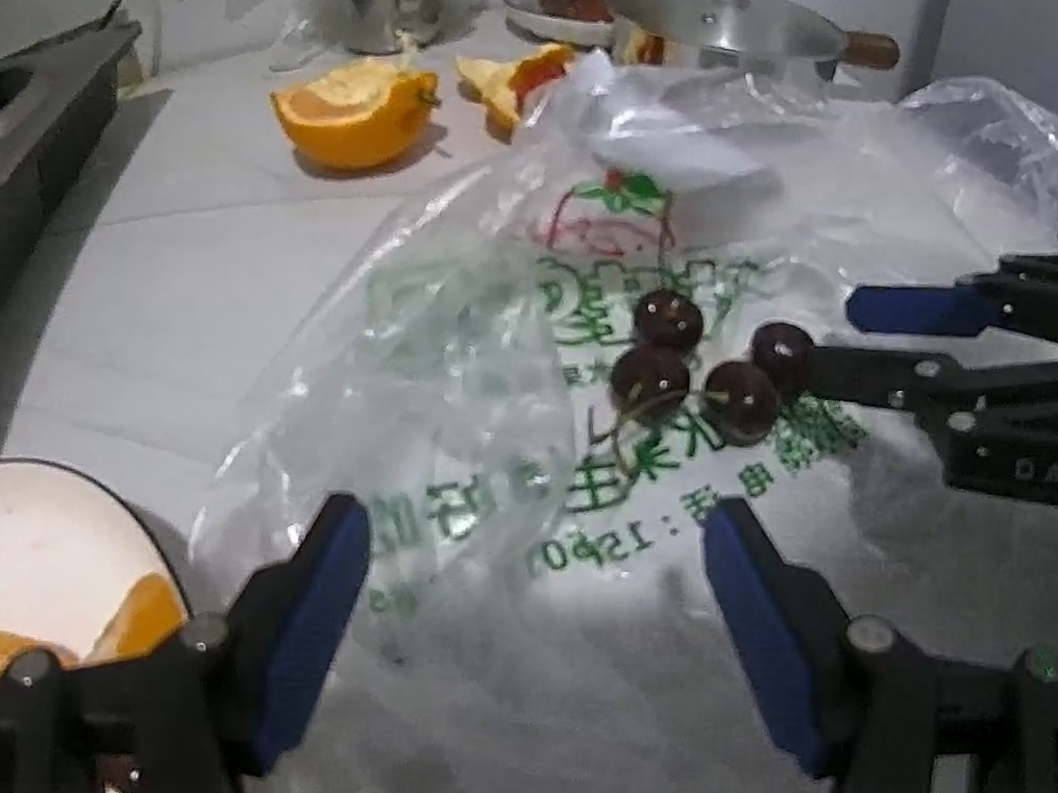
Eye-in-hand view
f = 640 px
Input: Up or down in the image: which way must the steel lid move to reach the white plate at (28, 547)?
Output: Down
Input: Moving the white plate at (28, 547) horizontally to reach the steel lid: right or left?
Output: Right
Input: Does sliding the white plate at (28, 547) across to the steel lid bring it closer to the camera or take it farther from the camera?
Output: Farther
